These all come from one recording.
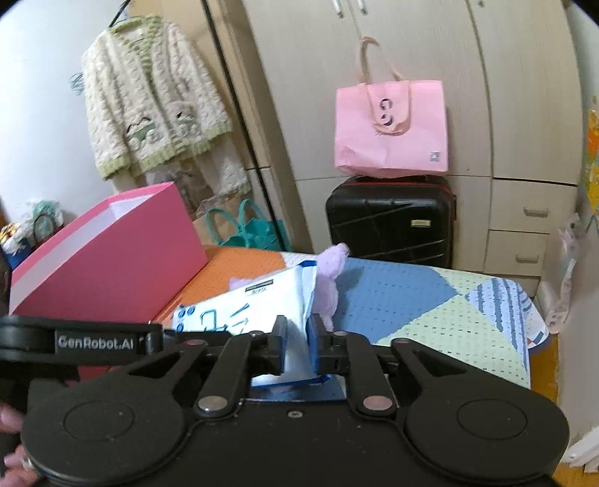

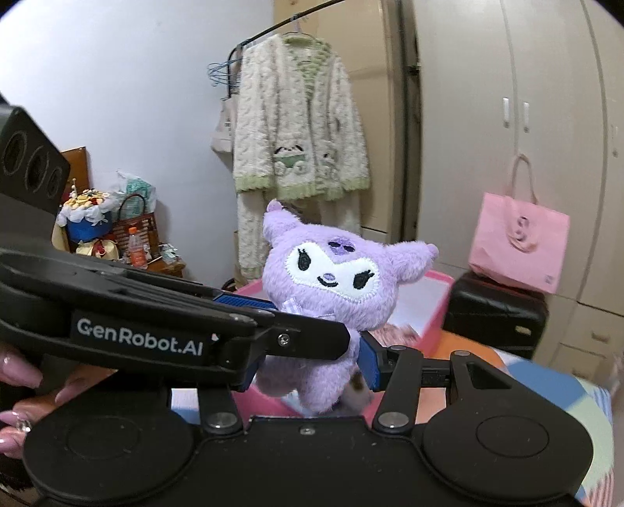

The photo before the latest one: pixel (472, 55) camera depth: 49cm
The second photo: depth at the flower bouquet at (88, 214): 86cm
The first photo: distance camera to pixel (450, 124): 65cm
